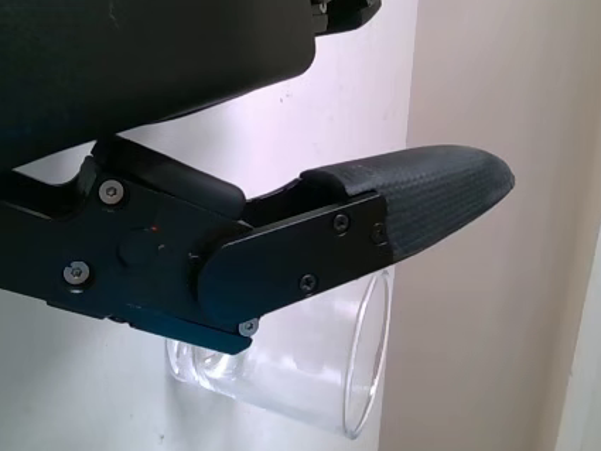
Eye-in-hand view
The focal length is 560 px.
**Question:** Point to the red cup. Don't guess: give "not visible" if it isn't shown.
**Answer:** not visible

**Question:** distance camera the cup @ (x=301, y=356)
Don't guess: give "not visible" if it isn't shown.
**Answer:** roughly 21.9 cm

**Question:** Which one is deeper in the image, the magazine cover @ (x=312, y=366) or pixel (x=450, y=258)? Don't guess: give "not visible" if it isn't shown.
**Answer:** not visible

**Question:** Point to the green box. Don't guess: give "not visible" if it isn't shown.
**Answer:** not visible

